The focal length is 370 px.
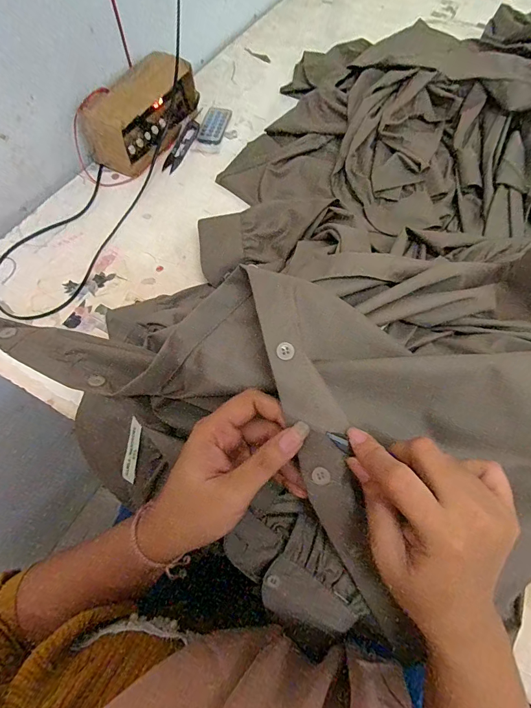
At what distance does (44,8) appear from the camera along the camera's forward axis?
426mm

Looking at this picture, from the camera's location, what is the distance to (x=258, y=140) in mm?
567

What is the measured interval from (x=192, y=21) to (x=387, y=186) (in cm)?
45.6

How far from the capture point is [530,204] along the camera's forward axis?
0.484m

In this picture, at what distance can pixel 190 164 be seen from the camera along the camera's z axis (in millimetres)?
561

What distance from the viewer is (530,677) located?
0.297 m

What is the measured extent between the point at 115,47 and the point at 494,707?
0.781 metres

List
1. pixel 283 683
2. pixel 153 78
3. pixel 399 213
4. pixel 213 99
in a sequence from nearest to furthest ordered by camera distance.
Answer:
pixel 283 683 → pixel 399 213 → pixel 153 78 → pixel 213 99

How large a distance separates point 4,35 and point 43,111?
3.03 inches

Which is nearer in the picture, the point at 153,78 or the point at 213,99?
the point at 153,78

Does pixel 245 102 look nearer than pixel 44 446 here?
Yes

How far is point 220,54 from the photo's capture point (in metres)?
0.688

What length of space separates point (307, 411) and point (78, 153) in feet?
1.734

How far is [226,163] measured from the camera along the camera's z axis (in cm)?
56.9

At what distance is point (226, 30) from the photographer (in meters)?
0.698

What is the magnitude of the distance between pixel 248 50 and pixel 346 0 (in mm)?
290

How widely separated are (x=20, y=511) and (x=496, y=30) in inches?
50.05

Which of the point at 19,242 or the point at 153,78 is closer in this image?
the point at 19,242

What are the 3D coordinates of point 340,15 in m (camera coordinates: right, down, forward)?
(0.154, -0.690, 0.755)

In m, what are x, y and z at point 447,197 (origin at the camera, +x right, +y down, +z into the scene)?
(0.244, -0.210, 0.497)

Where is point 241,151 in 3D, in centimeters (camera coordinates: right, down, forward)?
(-3.6, -30.7, 56.2)

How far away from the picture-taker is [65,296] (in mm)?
457

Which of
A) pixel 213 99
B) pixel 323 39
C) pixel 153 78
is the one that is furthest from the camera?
pixel 323 39
